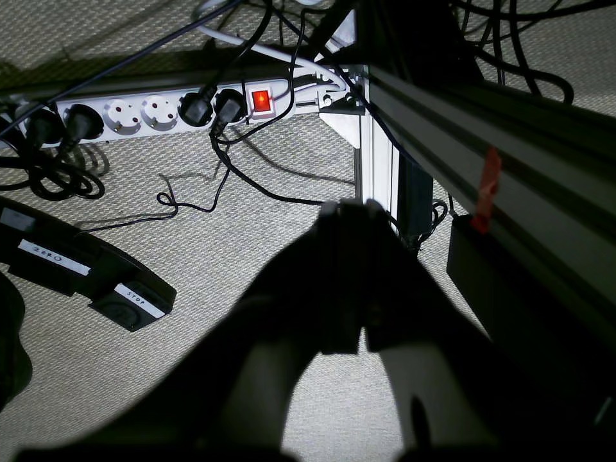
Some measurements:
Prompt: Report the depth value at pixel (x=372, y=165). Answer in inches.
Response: about 21.3 inches

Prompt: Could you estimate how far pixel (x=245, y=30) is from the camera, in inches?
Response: about 18.1 inches

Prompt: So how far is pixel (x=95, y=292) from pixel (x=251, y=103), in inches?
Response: about 15.7 inches

